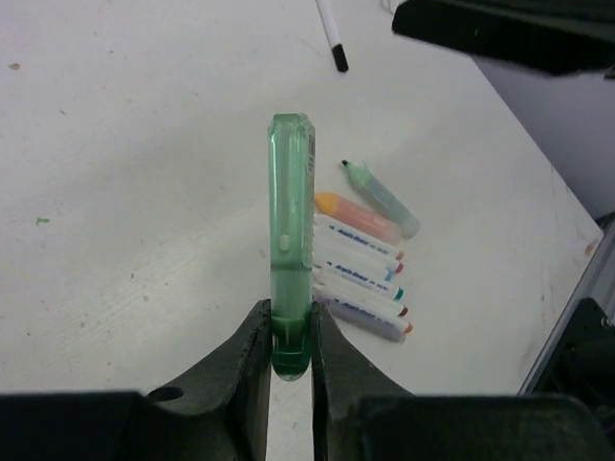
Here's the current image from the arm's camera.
From the camera, how far is the surface at [588, 374]?
39.9 cm.
Does the surface at [334, 77] fall at a range of less than 20 cm from the camera? (yes/no)
No.
Estimate how far from the lens the surface at [607, 266] is.
54.9 cm.
Is distance camera to the surface at [126, 36] smaller than 20 cm? (yes/no)
No.
What is the distance between the camera and the surface at [198, 358]?
29.2 cm.
Is the surface at [299, 165] set back farther from the camera than the surface at [610, 380]? (yes/no)
No.
need distance the surface at [607, 266] to the surface at [299, 165]
60.2 cm.
